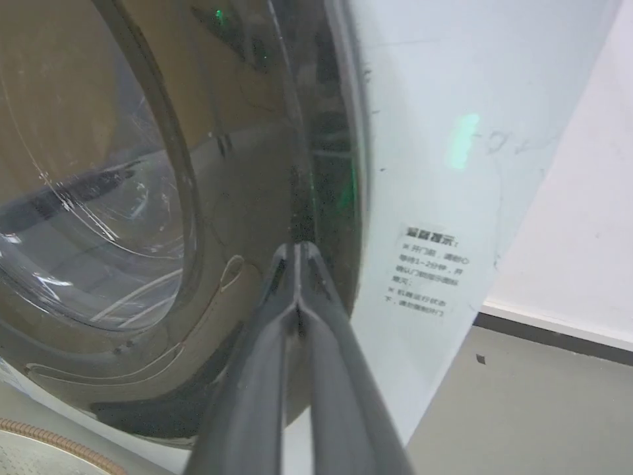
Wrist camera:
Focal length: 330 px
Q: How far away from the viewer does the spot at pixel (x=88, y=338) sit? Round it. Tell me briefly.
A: The spot at pixel (x=88, y=338) sits 26 centimeters from the camera.
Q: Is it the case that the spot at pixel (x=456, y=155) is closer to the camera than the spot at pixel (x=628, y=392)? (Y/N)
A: Y.
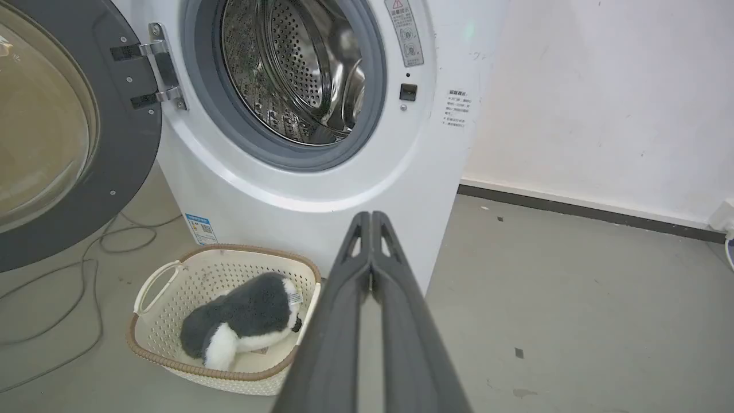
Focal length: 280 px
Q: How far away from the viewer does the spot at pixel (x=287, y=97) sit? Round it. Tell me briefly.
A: The spot at pixel (x=287, y=97) sits 77 centimeters from the camera.
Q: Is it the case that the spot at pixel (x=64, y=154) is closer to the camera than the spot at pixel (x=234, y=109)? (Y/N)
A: Y.
